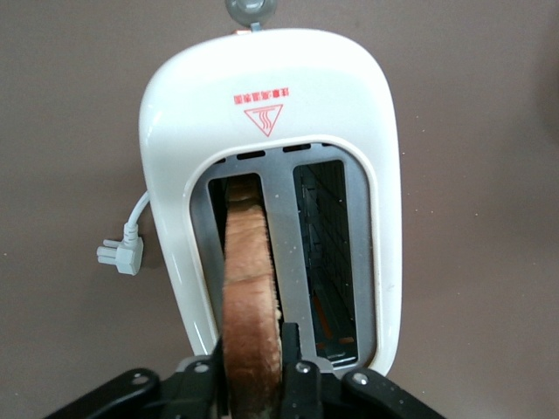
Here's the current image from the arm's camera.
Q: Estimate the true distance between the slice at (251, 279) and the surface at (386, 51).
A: Approx. 10.5 inches.
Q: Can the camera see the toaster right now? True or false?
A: True.
